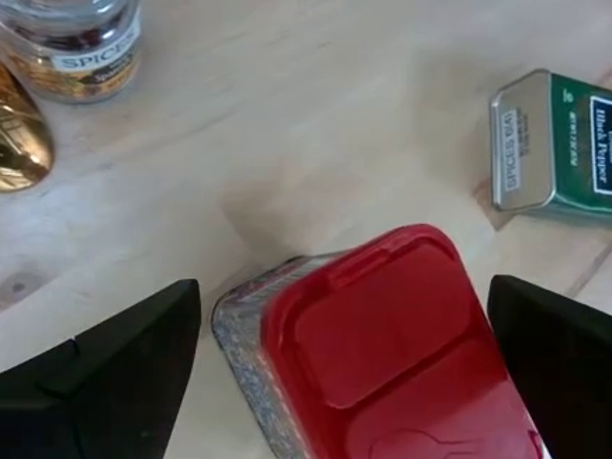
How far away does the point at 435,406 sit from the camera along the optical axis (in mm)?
92

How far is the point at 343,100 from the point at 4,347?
0.147m

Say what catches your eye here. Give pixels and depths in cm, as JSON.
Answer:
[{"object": "red lid", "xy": [398, 355], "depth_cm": 9.1}, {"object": "green tin", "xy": [588, 152], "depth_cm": 19.0}]

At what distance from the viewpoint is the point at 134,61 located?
5.99 inches

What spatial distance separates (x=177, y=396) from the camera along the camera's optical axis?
0.309 ft

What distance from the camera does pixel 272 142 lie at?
176 mm

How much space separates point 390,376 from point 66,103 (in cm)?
13.5

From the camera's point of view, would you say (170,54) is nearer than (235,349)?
No

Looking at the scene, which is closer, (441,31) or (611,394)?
(611,394)

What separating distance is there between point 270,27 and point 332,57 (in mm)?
28

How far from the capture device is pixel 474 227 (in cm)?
20.2

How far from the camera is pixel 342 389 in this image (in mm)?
86

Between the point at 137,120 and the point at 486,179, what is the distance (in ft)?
0.491

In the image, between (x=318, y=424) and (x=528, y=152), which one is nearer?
(x=318, y=424)

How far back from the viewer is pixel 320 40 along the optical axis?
0.190 meters

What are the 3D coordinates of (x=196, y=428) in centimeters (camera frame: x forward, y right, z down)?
(15.2, -3.6, 6.6)

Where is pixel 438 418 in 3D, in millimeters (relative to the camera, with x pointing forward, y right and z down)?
(91, 26, 38)

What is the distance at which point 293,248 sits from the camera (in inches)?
6.79
